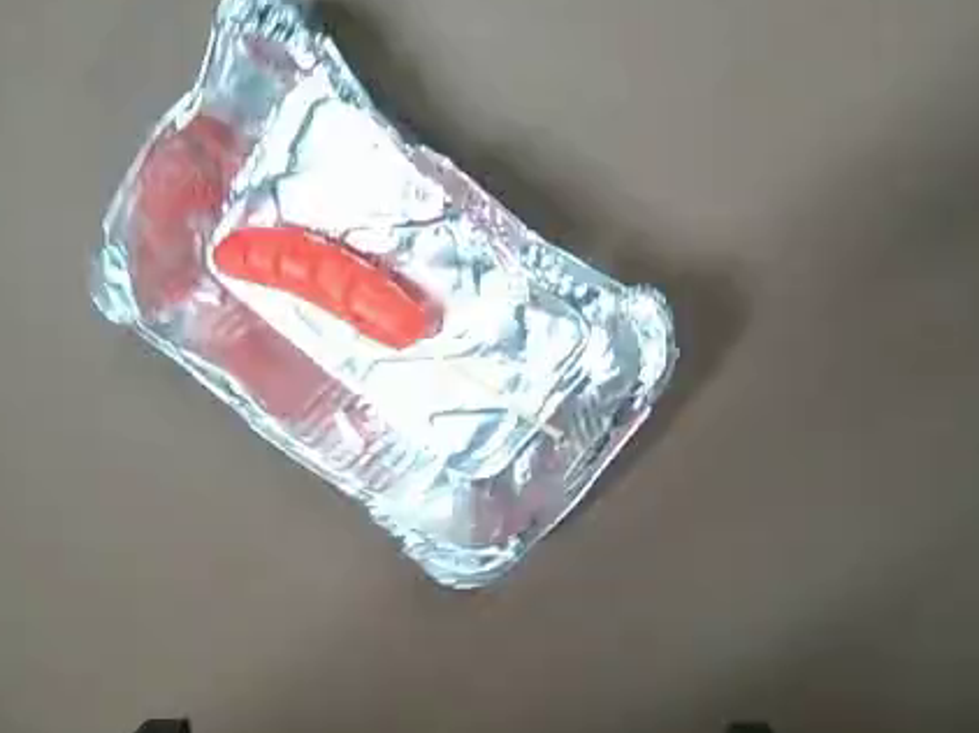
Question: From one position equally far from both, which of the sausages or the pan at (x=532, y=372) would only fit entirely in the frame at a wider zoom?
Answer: the pan

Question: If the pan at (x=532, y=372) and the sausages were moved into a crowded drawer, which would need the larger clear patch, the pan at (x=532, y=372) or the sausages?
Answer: the pan

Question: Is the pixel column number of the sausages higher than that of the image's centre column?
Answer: no

